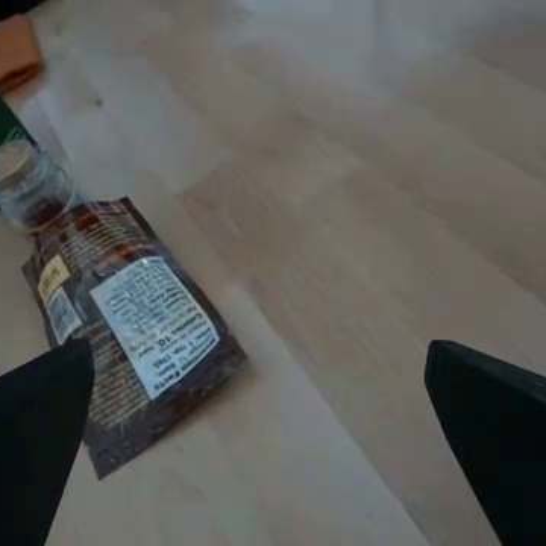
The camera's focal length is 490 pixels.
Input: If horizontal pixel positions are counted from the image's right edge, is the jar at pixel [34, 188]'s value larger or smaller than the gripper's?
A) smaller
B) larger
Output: B)
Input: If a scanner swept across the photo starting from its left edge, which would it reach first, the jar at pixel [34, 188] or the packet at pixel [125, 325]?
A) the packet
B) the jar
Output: B)
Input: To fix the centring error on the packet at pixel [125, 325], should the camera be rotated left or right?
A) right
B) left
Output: B)
